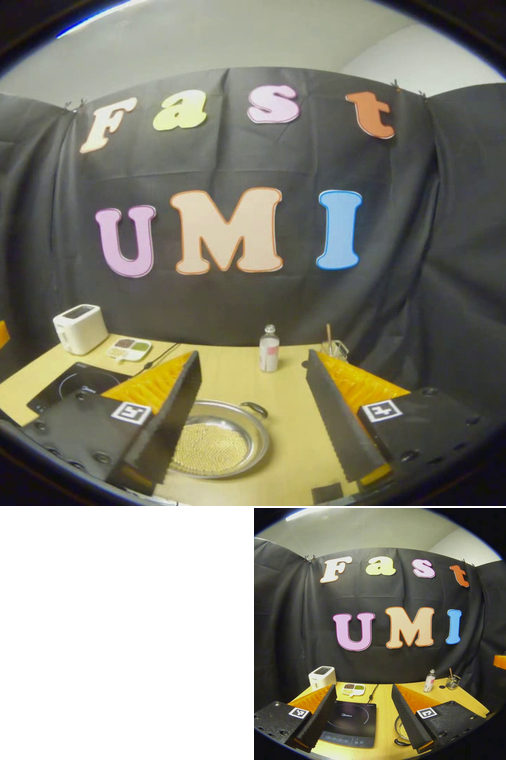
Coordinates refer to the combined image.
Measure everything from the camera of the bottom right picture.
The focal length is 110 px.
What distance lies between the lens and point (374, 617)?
0.744 meters

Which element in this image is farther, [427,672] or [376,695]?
[427,672]

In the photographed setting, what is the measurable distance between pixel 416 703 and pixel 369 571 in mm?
909

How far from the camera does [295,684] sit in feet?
2.107

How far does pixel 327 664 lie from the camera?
0.771 metres

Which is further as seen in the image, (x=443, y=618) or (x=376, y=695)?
(x=443, y=618)

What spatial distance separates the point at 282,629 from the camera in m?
0.573

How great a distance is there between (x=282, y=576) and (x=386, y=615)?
878mm

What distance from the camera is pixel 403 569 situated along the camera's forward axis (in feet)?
2.360

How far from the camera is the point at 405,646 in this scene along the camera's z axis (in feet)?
2.442

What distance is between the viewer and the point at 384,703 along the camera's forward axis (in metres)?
0.525

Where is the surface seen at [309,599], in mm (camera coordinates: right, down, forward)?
(-581, -335, 765)

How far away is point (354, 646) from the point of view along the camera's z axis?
0.764m

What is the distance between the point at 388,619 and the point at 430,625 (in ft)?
0.959

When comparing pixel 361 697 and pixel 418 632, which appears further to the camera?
pixel 418 632

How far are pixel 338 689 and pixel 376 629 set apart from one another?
1.778 ft

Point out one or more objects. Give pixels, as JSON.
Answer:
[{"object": "induction cooktop", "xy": [350, 723]}]

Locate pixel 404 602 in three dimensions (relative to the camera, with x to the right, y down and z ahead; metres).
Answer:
(0.173, -0.244, 0.727)
